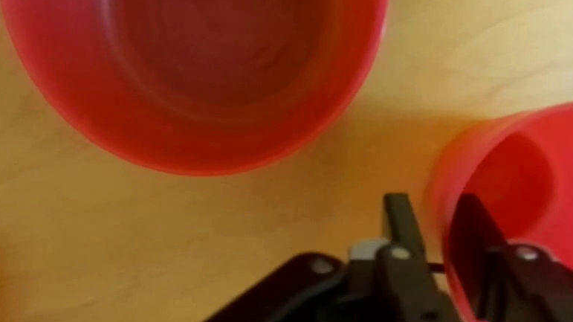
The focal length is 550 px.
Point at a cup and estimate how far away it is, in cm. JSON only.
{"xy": [197, 10], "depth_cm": 21.2}
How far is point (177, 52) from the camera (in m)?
0.214
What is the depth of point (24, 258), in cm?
23.7
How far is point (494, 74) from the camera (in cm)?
22.3
